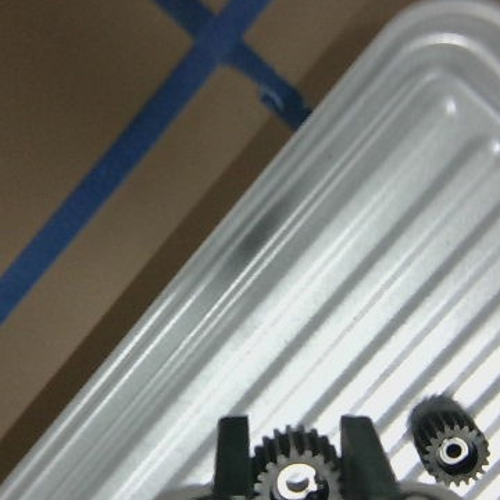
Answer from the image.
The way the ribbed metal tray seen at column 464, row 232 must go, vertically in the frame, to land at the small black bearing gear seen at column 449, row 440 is down.
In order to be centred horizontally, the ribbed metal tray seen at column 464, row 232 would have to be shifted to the left.
